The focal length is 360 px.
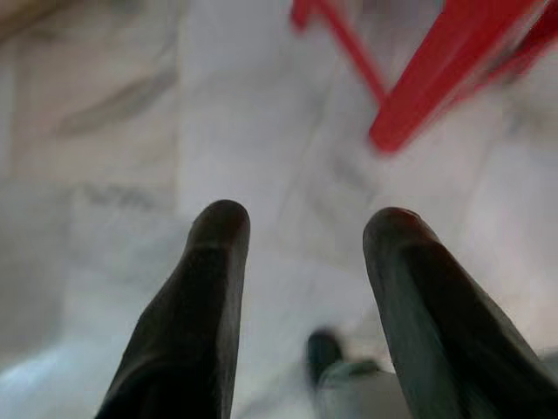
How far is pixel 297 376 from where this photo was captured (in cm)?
59.4

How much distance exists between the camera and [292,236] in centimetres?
62.1

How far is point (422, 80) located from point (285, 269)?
0.360 metres

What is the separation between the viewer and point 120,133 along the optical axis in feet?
2.378

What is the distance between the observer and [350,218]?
0.625 meters

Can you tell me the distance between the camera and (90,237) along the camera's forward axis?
0.646m

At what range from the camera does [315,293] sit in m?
0.610

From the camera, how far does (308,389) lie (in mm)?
592

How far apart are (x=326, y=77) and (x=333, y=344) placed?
1.560ft

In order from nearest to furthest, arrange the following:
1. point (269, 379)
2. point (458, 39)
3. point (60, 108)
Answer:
point (458, 39) → point (269, 379) → point (60, 108)

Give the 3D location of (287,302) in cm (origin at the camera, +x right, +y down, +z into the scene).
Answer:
(1.0, 16.5, 60.8)

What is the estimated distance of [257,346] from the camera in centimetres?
59.9

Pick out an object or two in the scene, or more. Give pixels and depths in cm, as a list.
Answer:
- stool [436,79]: 41.3 cm

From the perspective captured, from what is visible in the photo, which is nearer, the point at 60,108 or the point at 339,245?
the point at 339,245

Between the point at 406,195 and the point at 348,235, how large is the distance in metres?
0.128

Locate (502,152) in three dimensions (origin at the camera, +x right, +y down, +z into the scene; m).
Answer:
(0.411, -0.100, 0.654)

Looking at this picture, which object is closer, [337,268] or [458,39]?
[458,39]

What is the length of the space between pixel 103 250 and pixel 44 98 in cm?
45.1
